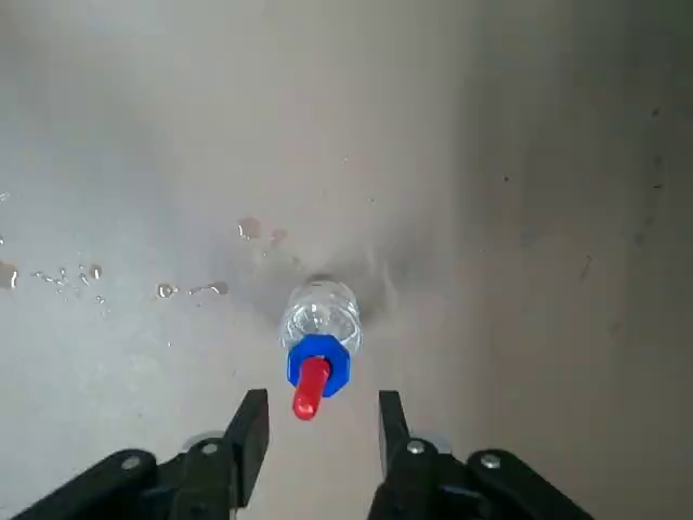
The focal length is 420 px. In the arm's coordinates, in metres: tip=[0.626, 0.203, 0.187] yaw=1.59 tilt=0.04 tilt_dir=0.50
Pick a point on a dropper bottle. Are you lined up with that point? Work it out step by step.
Dropper bottle: at (323, 325)
Going straight down, the gripper lands at: (330, 338)
Gap right in the image ≈ -0.005 m
Gap up in the image ≈ 0.001 m
Image right, in the arm's axes = (cos(yaw), sin(yaw)) = (cos(1.59), sin(1.59)) = (-0.019, 1.000)
Image up, in the arm's axes = (-sin(yaw), cos(yaw)) = (-1.000, -0.019)
Move = gap right × image right + gap up × image up = -0.005 × (-0.019, 1.000) + 0.001 × (-1.000, -0.019) = (-0.001, -0.005) m
Goal = tip + move = (0.626, 0.203) + (-0.001, -0.005) = (0.625, 0.198) m
Distance to move = √((-0.001)² + (-0.005)²) = 0.005 m
Lined up (within 0.02 m)? 0.005 < 0.02, so yes
